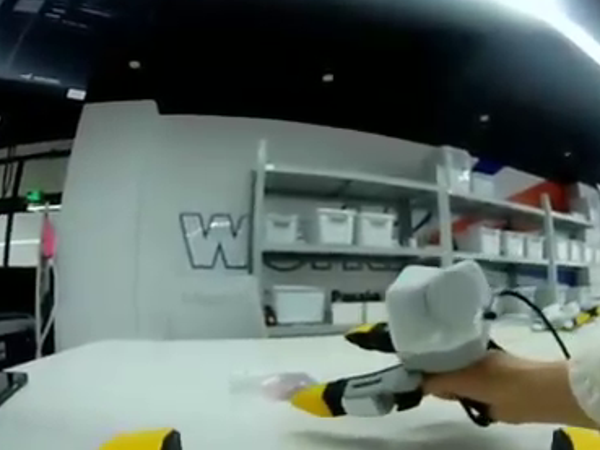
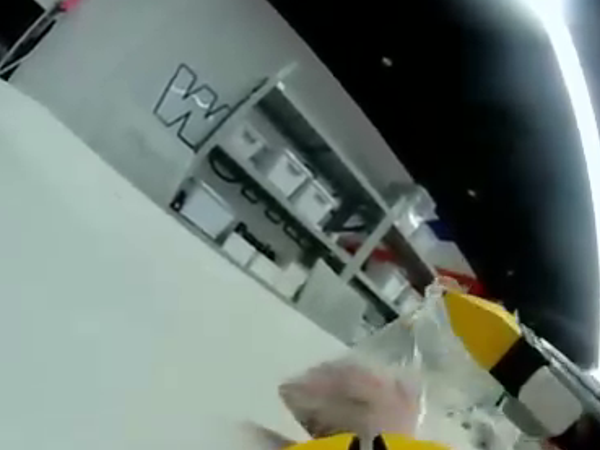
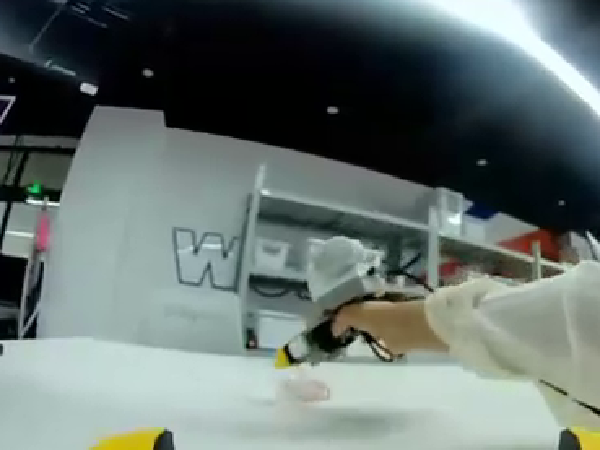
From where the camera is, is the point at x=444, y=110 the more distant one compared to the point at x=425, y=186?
no
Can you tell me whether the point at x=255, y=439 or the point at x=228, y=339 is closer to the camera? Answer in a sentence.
That would be the point at x=255, y=439.
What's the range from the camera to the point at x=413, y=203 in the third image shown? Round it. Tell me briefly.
Looks like 3.5 m.
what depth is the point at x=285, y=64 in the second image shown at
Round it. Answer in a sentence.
It's 2.8 m away.
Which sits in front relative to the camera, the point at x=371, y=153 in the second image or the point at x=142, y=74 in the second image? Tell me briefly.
The point at x=142, y=74 in the second image.
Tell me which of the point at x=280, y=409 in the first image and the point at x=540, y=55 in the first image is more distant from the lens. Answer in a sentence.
It would be the point at x=540, y=55 in the first image.
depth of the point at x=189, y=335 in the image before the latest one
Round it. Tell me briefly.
Roughly 0.3 m.
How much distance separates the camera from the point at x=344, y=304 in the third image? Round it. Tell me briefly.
Estimated at 0.4 m.
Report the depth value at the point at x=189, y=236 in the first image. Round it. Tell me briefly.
Depth: 2.8 m.
